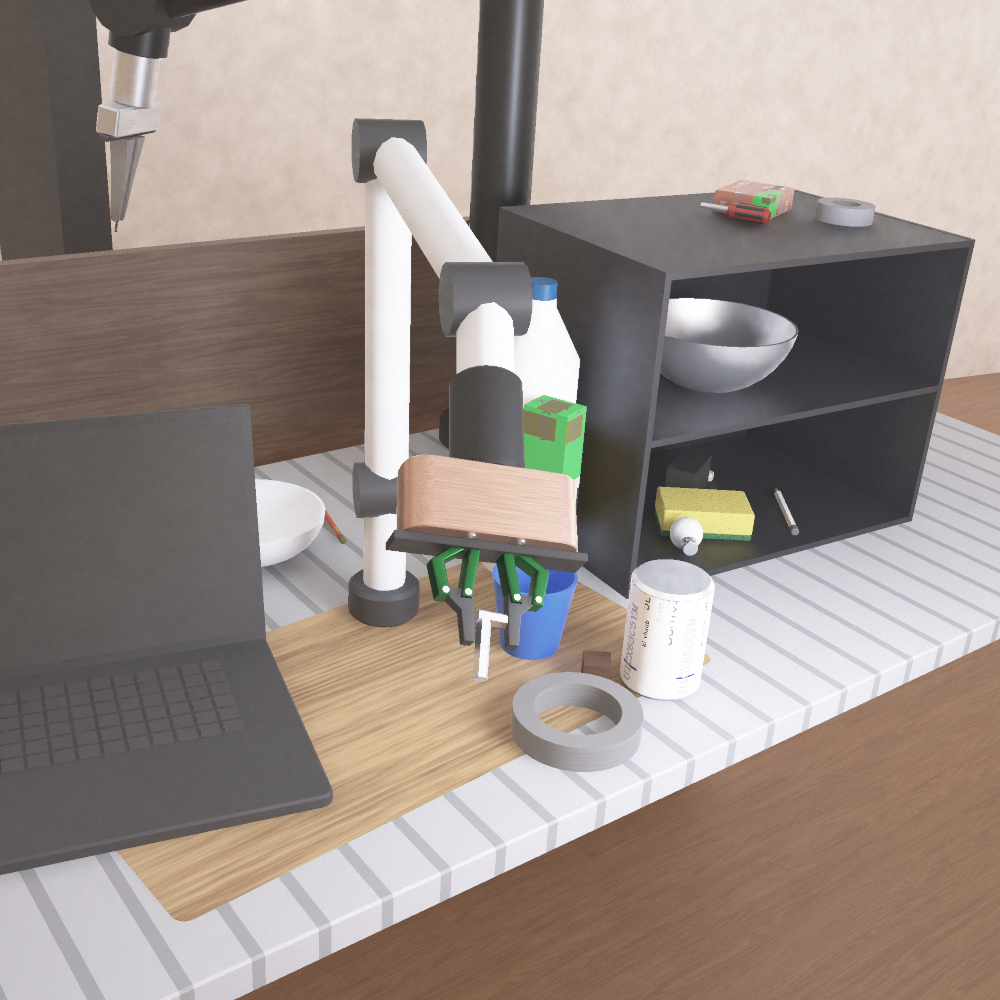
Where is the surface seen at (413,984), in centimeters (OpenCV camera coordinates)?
(-13.6, 76.1, 192.5)

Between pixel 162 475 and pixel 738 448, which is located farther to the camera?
pixel 738 448

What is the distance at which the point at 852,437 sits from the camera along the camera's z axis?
5.058 ft

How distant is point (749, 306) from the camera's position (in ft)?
4.653

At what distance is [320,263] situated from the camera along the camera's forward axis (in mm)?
1559

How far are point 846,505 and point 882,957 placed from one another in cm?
94.6

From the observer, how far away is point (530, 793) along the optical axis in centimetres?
97.8

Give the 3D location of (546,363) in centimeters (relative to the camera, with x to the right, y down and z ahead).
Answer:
(4.6, -13.4, 120.2)

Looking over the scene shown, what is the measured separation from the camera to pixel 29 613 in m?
1.052

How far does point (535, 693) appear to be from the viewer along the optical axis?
1.064 meters

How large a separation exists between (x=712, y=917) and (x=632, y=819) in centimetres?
27.1

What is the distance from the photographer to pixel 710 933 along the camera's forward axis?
6.769 feet

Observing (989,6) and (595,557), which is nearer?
(595,557)

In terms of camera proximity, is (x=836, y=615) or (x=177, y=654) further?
(x=836, y=615)

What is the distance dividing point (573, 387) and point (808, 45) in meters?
3.163

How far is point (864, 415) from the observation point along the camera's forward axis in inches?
59.79

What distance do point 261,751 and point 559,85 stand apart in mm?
3015
